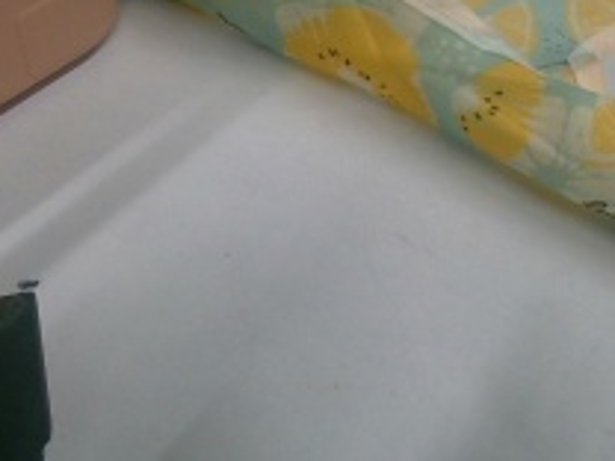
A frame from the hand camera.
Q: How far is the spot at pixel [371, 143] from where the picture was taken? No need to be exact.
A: 0.18 meters
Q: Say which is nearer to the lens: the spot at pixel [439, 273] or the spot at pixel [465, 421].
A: The spot at pixel [465, 421]
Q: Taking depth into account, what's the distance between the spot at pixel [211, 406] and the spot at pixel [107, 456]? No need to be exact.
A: 0.02 meters
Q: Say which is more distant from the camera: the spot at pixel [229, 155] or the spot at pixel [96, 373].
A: The spot at pixel [229, 155]
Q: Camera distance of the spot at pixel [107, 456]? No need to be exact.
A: 0.12 meters
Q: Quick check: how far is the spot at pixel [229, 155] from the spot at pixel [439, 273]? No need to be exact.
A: 0.06 meters
